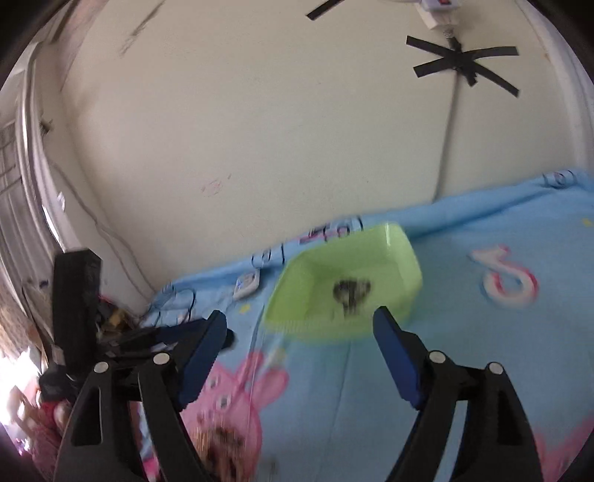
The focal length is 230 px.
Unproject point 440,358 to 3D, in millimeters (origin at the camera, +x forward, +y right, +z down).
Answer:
(63, 50, 37)

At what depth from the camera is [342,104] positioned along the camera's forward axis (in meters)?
0.29

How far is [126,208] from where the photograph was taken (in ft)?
1.84

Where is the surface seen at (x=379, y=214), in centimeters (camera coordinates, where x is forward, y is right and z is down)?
(33.0, 12.2, -5.8)

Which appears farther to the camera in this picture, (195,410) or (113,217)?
(113,217)

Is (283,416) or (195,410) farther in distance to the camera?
(195,410)

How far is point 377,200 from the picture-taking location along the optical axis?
35.3 centimetres

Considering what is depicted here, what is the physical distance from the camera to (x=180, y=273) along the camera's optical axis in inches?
24.75

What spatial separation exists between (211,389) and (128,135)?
2.007 feet

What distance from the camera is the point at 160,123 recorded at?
0.38 metres

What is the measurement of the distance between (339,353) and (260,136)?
34.6 cm

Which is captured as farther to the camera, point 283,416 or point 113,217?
point 113,217

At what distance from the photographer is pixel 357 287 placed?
0.905 ft

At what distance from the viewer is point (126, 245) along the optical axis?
2.188 feet

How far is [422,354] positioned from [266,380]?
0.633 feet

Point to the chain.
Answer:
(351, 291)

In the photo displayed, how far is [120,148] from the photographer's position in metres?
0.44

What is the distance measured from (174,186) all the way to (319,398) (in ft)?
1.67
